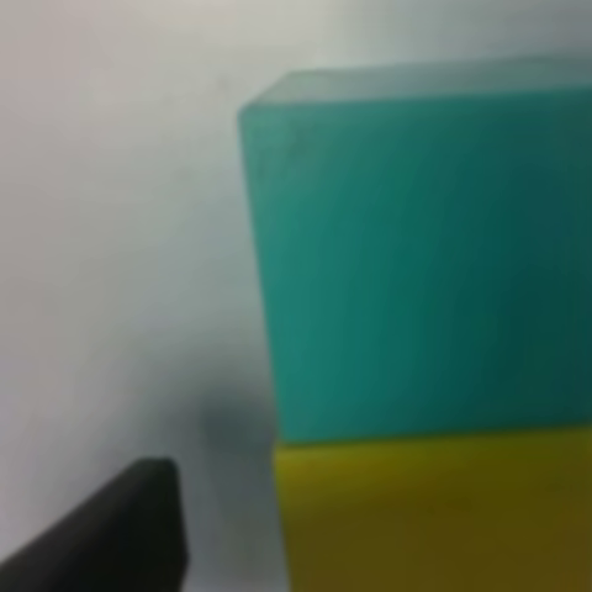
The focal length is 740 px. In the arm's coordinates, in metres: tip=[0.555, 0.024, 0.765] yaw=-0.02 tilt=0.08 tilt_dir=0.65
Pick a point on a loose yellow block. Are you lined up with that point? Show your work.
Loose yellow block: at (438, 511)
Where the gripper would land: (420, 491)
Offset right in the image ≈ 0.001 m
Offset up in the image ≈ 0.009 m (as if seen from straight overhead; perspective puts the point's pixel below the landing spot)
Image right, in the arm's axes = (cos(yaw), sin(yaw)) = (cos(-0.02), sin(-0.02)) = (1.000, -0.020)
Image up, in the arm's axes = (-sin(yaw), cos(yaw)) = (0.020, 1.000)
Move = offset right * image right + offset up * image up = 0.001 * (1.000, -0.020) + 0.009 * (0.020, 1.000) = (0.001, 0.009) m
New position = tip + move = (0.555, 0.024) + (0.001, 0.009) = (0.556, 0.033) m
Length of the move = sqrt(0.001^2 + 0.009^2) = 0.009 m
Lined up (within 0.02 m)? 0.009 < 0.02, so yes
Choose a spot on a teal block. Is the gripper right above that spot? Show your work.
Teal block: at (432, 247)
Where the gripper would land: (420, 491)
Offset right in the image ≈ -0.001 m
Offset up in the image ≈ 0.046 m
Image right, in the arm's axes = (cos(yaw), sin(yaw)) = (cos(-0.02), sin(-0.02)) = (1.000, -0.020)
Image up, in the arm's axes = (-sin(yaw), cos(yaw)) = (0.020, 1.000)
Move = offset right * image right + offset up * image up = -0.001 * (1.000, -0.020) + 0.046 * (0.020, 1.000) = (0.000, 0.046) m
New position = tip + move = (0.555, 0.024) + (0.000, 0.046) = (0.555, 0.070) m
Length of the move = sqrt(0.000^2 + 0.046^2) = 0.046 m
Lined up (within 0.02 m)? 0.046 >= 0.02, so no
